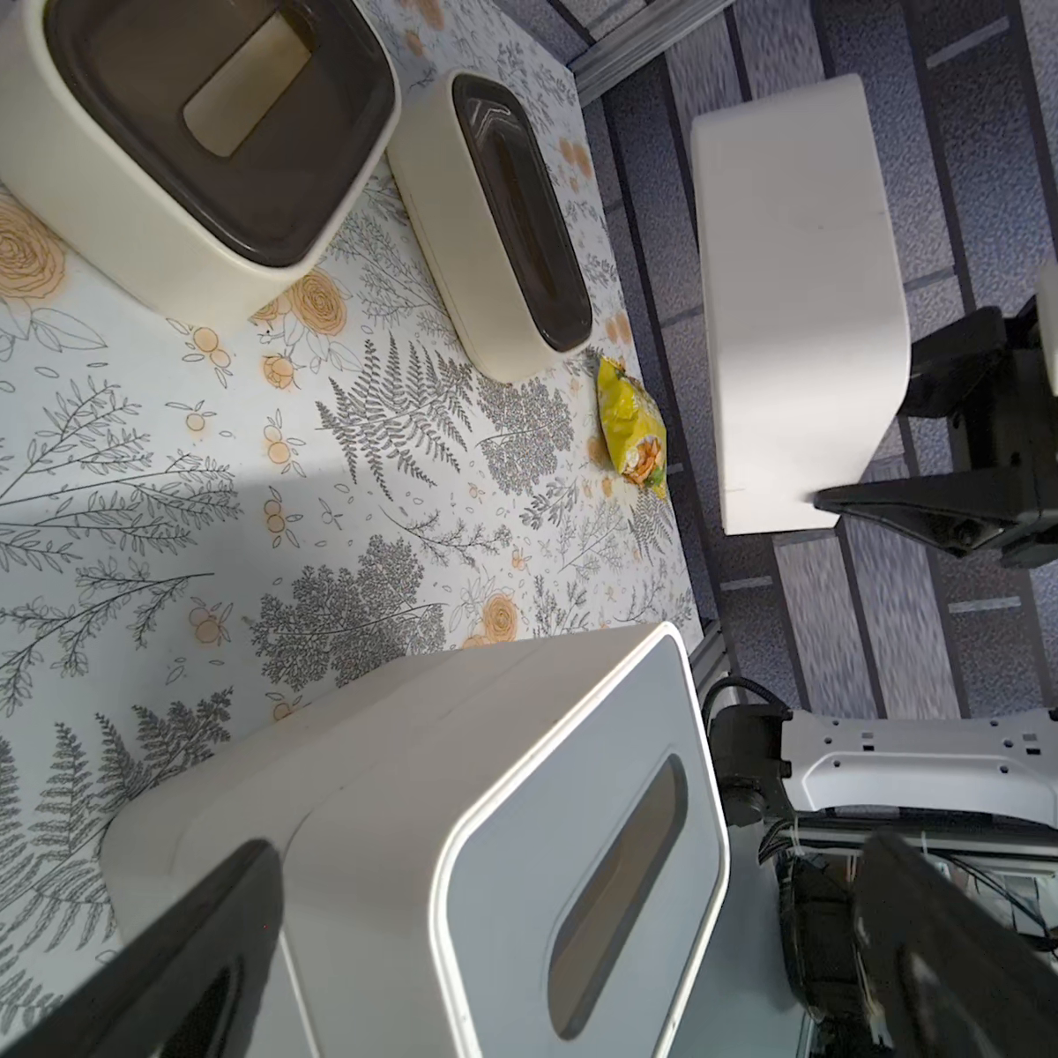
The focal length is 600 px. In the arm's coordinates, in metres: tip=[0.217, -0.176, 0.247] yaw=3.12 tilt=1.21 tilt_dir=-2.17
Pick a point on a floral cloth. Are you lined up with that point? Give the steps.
Floral cloth: pixel (74, 526)
Spot straight below the gripper: (37, 842)
Offset right in the picture ≈ -0.021 m (as if seen from straight overhead; perspective puts the point's pixel right of the landing spot)
Offset up in the picture ≈ 0.107 m
Picture right, in the arm's axes = (cos(yaw), sin(yaw)) = (cos(3.12), sin(3.12)) = (-1.000, 0.022)
Picture up, in the arm's axes = (-sin(yaw), cos(yaw)) = (-0.022, -1.000)
Move = offset right × picture right + offset up × picture up = -0.021 × (-1.000, 0.022) + 0.107 × (-0.022, -1.000) = (0.019, -0.107) m
Goal = tip + move = (0.217, -0.176) + (0.019, -0.107) = (0.236, -0.283) m
Distance to move = √(0.019² + (-0.107)²) = 0.109 m
Lined up (within 0.02 m)? 0.109 ≥ 0.02, so no
